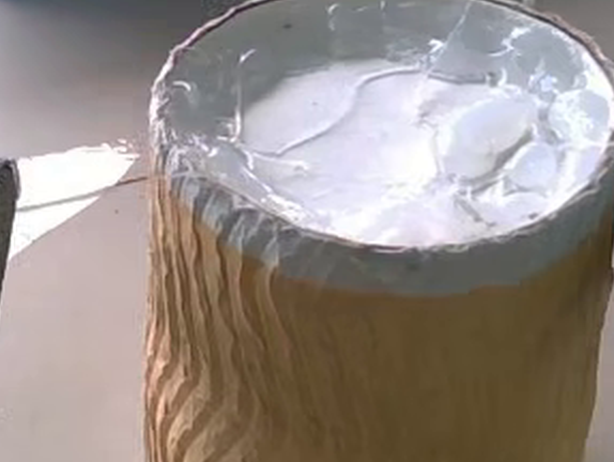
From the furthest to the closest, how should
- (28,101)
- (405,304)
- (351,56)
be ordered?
(28,101), (351,56), (405,304)

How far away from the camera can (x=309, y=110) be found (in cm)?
9.3

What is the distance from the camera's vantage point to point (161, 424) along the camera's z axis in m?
0.104

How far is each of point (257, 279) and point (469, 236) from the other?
0.066ft

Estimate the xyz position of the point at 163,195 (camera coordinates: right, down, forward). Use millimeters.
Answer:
(-15, -4, 89)

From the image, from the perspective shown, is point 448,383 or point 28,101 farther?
point 28,101

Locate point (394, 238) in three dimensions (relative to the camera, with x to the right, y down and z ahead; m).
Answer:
(0.008, 0.000, 0.077)

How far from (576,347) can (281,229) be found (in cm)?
3.4

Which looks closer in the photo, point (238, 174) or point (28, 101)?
point (238, 174)

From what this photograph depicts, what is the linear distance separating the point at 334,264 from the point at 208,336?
0.82 inches

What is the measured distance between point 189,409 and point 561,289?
0.043 metres

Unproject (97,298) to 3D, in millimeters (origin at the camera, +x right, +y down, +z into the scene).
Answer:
(-43, 14, 172)

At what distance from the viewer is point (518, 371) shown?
0.284 ft

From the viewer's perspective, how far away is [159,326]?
9.9 centimetres

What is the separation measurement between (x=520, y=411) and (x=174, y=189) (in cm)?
4.2

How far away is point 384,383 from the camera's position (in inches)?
3.36

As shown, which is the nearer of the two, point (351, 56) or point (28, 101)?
point (351, 56)

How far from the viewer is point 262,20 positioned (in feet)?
0.345

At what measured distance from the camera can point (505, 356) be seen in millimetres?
85

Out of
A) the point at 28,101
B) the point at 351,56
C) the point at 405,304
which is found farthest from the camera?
the point at 28,101

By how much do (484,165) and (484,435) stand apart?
0.028m

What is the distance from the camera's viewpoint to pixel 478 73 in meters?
0.096

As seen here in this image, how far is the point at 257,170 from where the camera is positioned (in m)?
0.084
